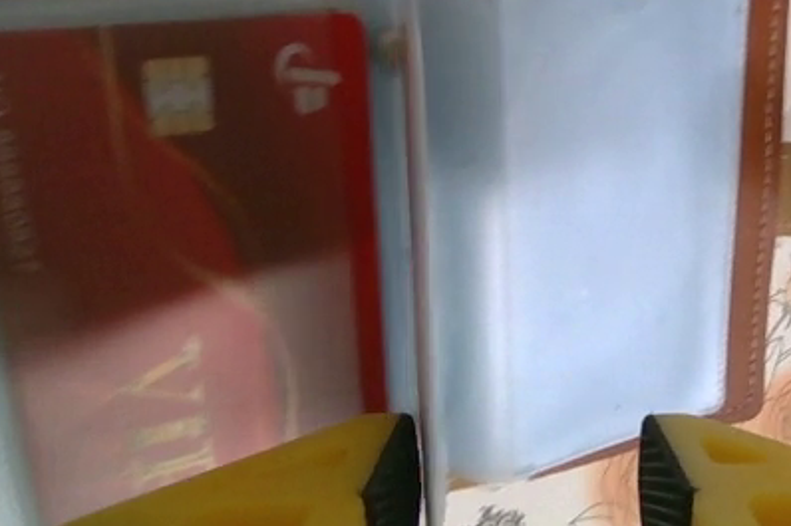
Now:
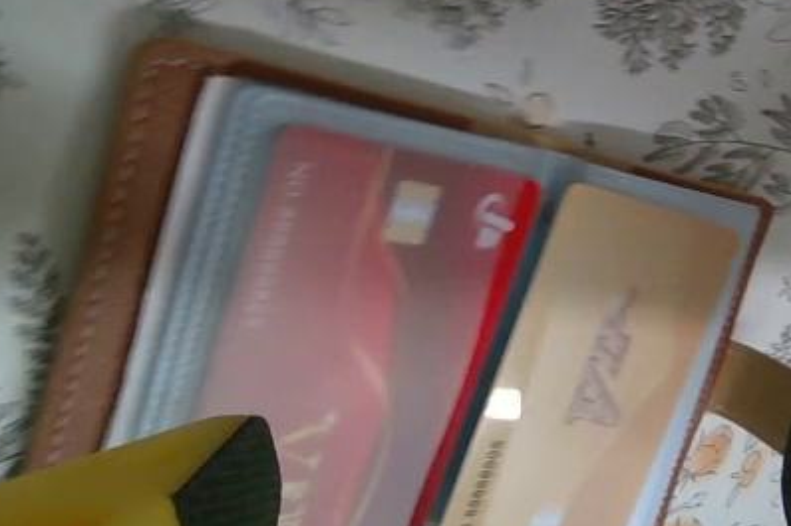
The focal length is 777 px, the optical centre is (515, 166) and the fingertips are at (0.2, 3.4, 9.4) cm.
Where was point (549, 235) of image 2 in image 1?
[413, 74]
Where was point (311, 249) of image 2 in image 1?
[58, 170]
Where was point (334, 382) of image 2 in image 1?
[177, 307]
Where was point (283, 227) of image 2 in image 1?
[5, 154]
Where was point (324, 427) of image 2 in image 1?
[190, 356]
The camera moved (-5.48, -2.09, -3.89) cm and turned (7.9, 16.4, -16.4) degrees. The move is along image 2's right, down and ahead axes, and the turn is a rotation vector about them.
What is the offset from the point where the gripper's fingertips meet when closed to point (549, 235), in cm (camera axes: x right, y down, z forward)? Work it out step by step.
In image 1: (413, 74)
Lens distortion: small
Corrected for the turn = (413, 74) rotated by (-7.9, -16.4, 16.4) degrees = (194, 118)
Disparity in x = 194 - 549 = -355 px
Pixels from centre = 194 - 515 = -321 px
Depth = (focal length · move right - pixels from centre · move ahead) / disparity = (777 · (-5.48) - (-321) · (-3.89)) / (-355) = (-4257.96 - 1248.69) / (-355) = -5506.65 / (-355) = 15.5 cm
Right of the camera = (x - centre x) · depth / focal length = (549 - 515) · 15.5 / 777 = 0.7 cm
Down from the camera = (y - centre y) · depth / focal length = (235 - 166) · 15.5 / 777 = 1.4 cm
Offset = (right, down, depth) - fingertips = (0.7, 1.4, 15.5) - (0.2, 3.4, 9.4) = (0.5, -2.0, 6.1) cm
Between the fingers? no
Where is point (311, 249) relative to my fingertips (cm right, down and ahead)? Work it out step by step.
In image 1: (58, 170)
Lens distortion: small
Corrected for the turn = (58, 170) rotated by (-7.9, -16.4, 16.4) degrees = (-302, 92)
Disparity in x = -302 - 311 = -613 px
Pixels from centre = -302 - 515 = -817 px
Depth = (focal length · move right - pixels from centre · move ahead) / disparity = (777 · (-5.48) - (-817) · (-3.89)) / (-613) = (-4257.96 - 3178.13) / (-613) = -7436.09 / (-613) = 12.1 cm
Right of the camera = (x - centre x) · depth / focal length = (311 - 515) · 12.1 / 777 = -3.2 cm
Down from the camera = (y - centre y) · depth / focal length = (249 - 166) · 12.1 / 777 = 1.3 cm
Offset = (right, down, depth) - fingertips = (-3.2, 1.3, 12.1) - (0.2, 3.4, 9.4) = (-3.4, -2.1, 2.7) cm
Between the fingers? no
